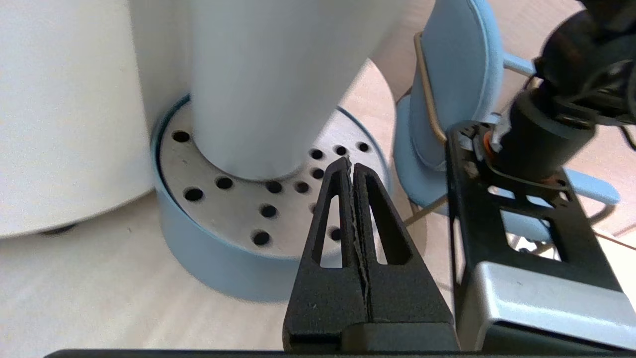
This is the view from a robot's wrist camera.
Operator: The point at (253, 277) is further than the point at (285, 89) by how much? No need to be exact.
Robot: about 4 cm
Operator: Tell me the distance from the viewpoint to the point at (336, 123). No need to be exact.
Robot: about 20 cm
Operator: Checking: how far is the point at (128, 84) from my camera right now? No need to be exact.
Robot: about 12 cm
